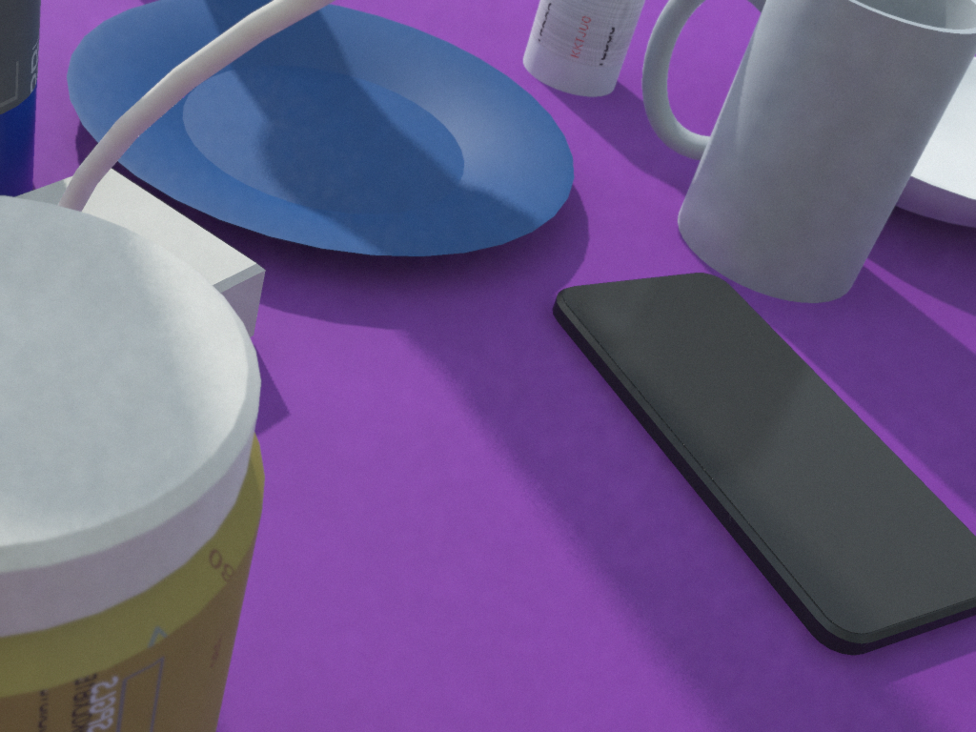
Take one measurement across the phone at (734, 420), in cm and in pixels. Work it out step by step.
Real size ≈ 15.8 cm
Endpoints: (601, 283), (935, 628)
Size in pixels = √((935 − 601)² + (628 − 283)²) = 480 px
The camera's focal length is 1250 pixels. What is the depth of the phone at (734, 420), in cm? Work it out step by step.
Depth = focal length × real size ÷ size in pixels = 1250 × 15.8 ÷ 480 = 41.1 cm
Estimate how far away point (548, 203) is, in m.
0.455
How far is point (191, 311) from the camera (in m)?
0.174
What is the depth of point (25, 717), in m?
0.147
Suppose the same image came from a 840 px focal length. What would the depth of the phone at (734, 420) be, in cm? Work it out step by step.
Depth = focal length × real size ÷ size in pixels = 840 × 15.8 ÷ 480 = 27.6 cm
